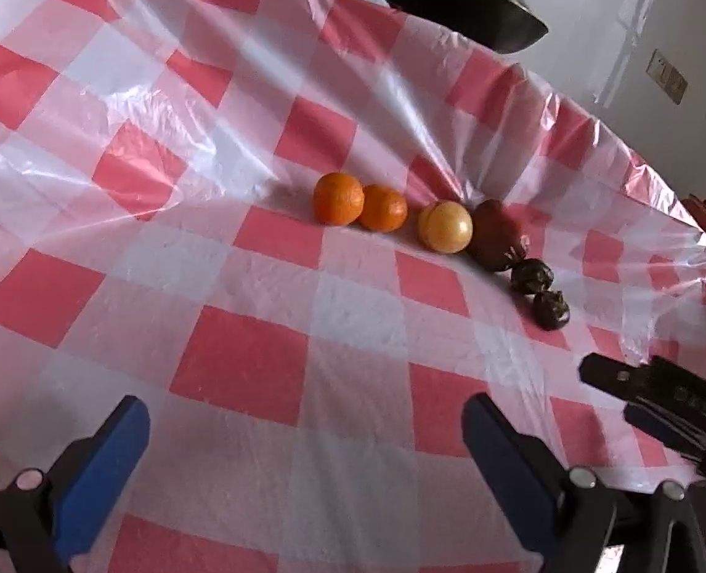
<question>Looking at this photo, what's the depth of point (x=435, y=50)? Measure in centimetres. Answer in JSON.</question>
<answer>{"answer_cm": 25.2}</answer>
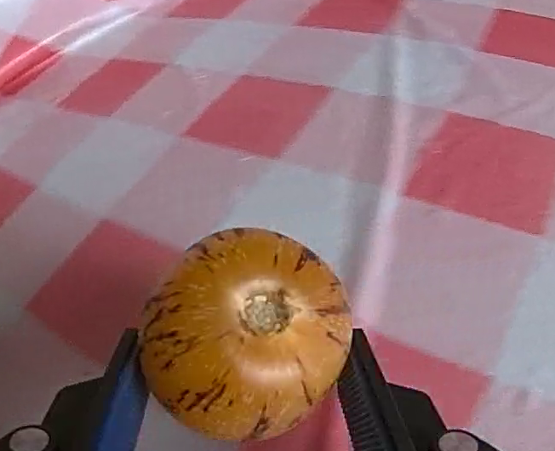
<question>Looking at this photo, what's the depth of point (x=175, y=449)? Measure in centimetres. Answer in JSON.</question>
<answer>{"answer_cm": 14.8}</answer>
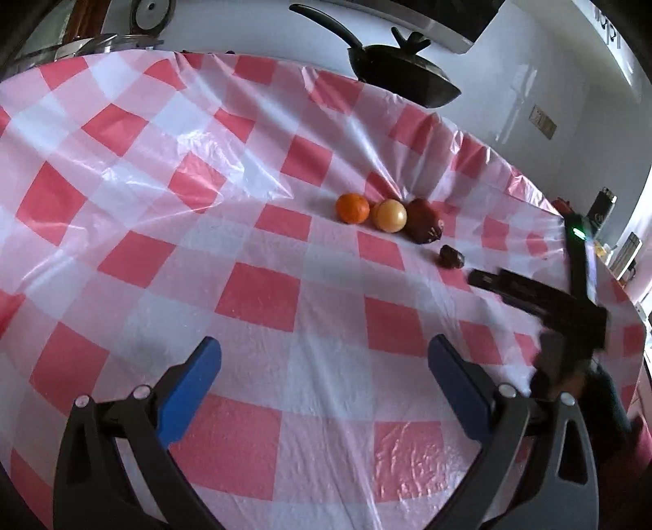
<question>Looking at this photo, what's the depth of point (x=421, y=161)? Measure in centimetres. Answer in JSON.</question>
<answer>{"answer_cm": 30.4}</answer>
